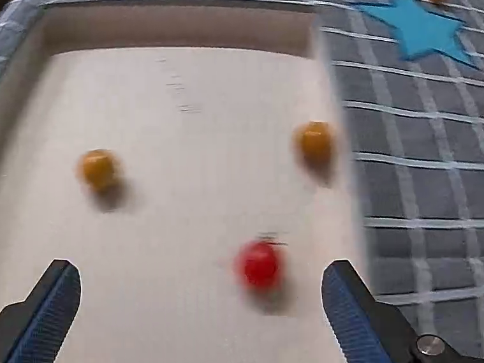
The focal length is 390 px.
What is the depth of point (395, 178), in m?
0.209
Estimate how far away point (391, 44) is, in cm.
28.6
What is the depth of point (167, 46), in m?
0.279
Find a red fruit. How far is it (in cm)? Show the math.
Location: (258, 259)
Opposite edges: (252, 242), (268, 289)
Size in the image = sqrt((268 - 252)^2 + (289 - 242)^2) = 50 px
Actual size: about 2.2 cm
Distance from the camera = focal length * actual size / size in the image = 390 * 2.2 / 50 = 17.2 cm
